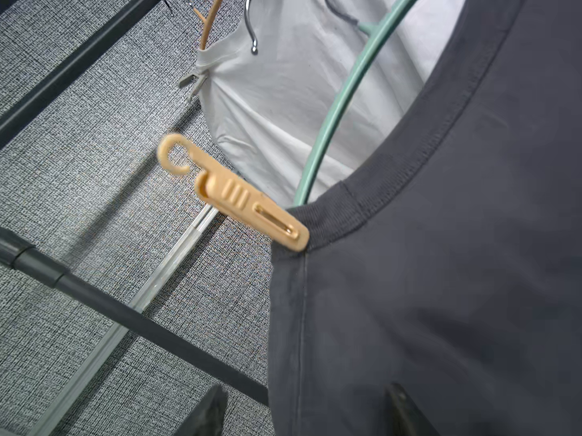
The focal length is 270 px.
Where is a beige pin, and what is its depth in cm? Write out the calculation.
Pixel: (250, 207)
Opposite edges: (220, 211), (243, 179)
Size in the image = sqrt((243 - 220)^2 + (211 - 179)^2) = 39 px
True size ≈ 1.3 cm
Depth = focal length * true size / size in the image = 270 * 1.3 / 39 = 9.0 cm
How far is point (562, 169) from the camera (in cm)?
10.4
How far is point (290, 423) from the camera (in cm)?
10.5
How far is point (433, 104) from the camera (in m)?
0.115
